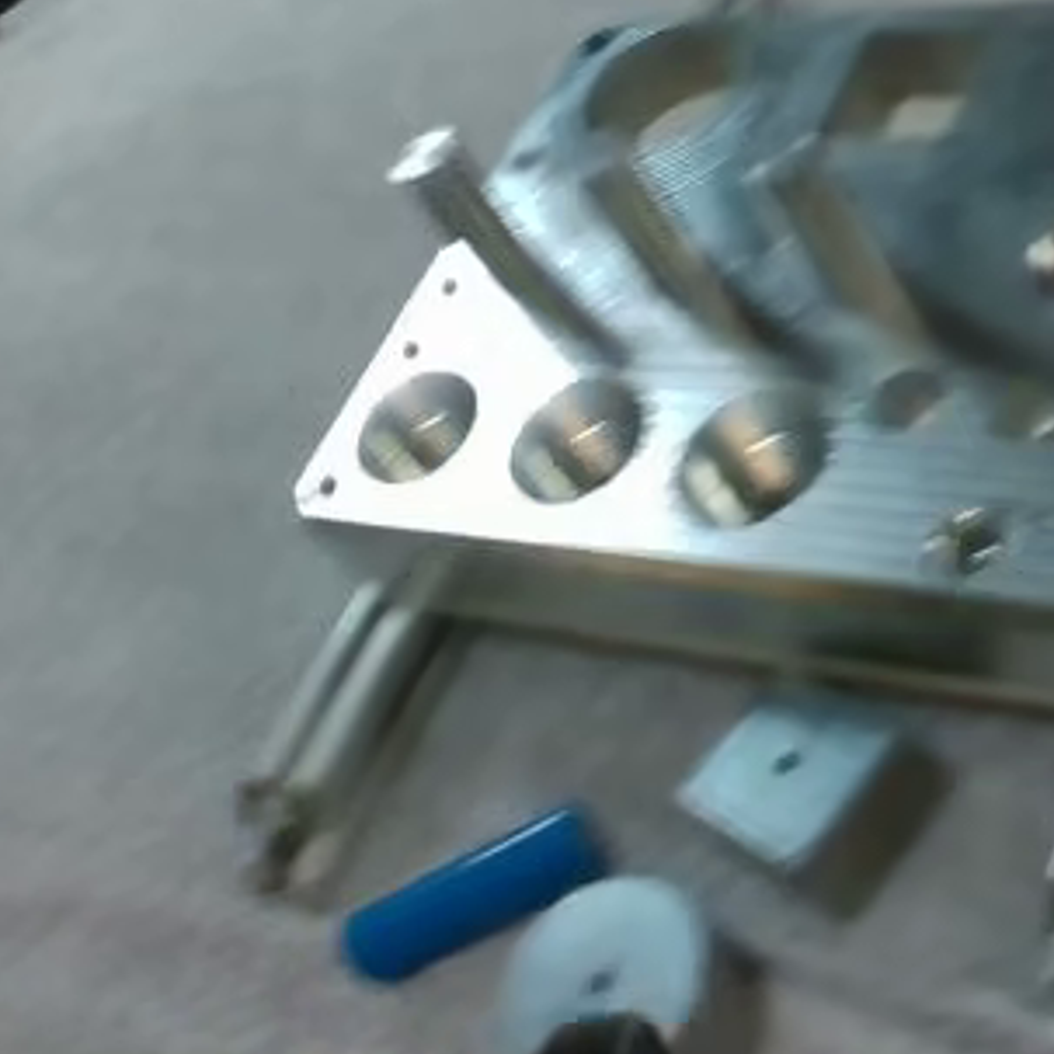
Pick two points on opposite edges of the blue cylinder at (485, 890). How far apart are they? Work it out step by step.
Real size ≈ 6.9 cm
Endpoints: (342, 962), (601, 833)
Size in the image = √((601 - 342)² + (962 - 833)²) = 289 px
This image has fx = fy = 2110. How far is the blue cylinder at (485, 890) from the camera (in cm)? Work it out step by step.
Depth = focal length × real size / size in the image = 2110 × 6.9 / 289 = 50.4 cm
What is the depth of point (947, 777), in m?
0.481
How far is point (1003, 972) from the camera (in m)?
0.446
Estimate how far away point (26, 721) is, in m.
0.627
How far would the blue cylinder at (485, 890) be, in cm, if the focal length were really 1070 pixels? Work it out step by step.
Depth = focal length × real size / size in the image = 1070 × 6.9 / 289 = 25.5 cm
